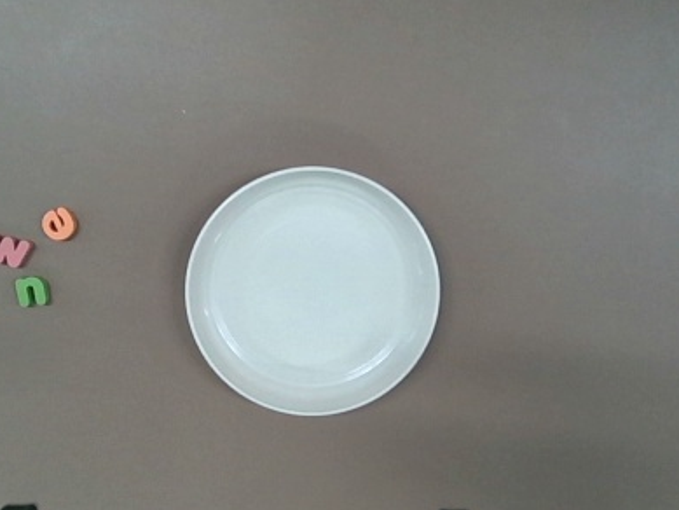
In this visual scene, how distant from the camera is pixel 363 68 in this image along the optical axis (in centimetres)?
52.8

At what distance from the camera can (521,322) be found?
560 mm

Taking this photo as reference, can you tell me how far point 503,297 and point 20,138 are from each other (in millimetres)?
409

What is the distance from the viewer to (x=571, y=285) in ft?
1.830

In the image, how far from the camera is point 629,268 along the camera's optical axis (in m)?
0.558

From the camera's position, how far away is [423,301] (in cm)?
53.6

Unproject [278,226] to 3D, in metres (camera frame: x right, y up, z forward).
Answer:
(-0.049, 0.022, 0.534)

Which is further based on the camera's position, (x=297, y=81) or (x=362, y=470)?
(x=362, y=470)

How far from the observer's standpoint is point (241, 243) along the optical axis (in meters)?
0.533

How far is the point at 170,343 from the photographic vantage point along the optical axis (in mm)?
552

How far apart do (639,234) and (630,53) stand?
0.459 feet

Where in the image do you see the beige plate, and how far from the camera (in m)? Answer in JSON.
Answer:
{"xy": [313, 292], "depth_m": 0.545}

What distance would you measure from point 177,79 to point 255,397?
0.851ft

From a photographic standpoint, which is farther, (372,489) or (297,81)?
(372,489)

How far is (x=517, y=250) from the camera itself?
0.552 m

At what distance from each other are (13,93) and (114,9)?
0.104 m

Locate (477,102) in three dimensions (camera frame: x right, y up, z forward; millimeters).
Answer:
(105, 118, 535)
